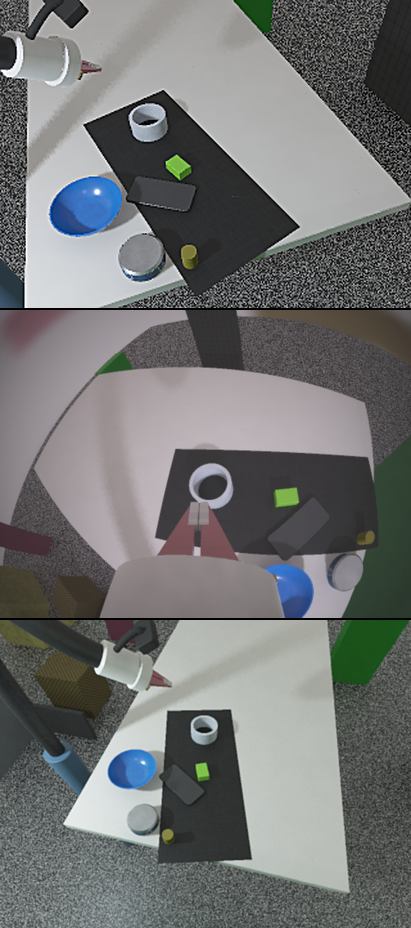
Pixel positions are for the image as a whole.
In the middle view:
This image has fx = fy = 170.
**Distance of the phone seen at (298, 529) from the lens? [millimeters] Roughly is fine. Just the number.**
313

**the block seen at (286, 497) or point (247, 356) nearer to camera**
block seen at (286, 497)

**i need the depth for the cylinder seen at (365, 538)
[millimeters] Roughly is fine. Just the number.**
232

**Check whether point (269, 495) lies at a greater depth than point (226, 326). True or false?**
False

